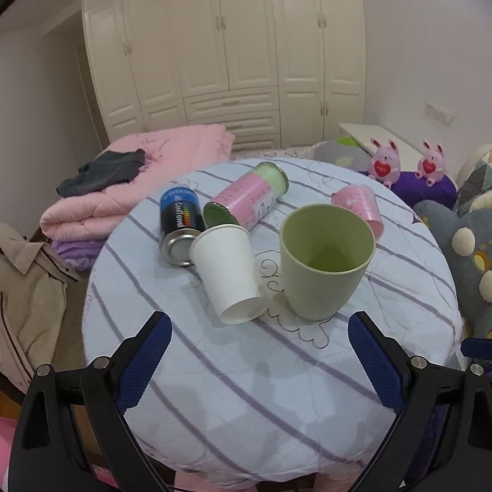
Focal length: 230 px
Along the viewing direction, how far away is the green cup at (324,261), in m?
0.236 m
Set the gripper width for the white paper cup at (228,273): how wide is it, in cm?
5.8 cm
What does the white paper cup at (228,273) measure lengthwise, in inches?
4.1 in
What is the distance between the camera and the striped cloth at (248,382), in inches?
7.4 in
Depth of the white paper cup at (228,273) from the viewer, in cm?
21.5 cm
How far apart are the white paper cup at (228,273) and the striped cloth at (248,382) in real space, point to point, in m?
0.105 m
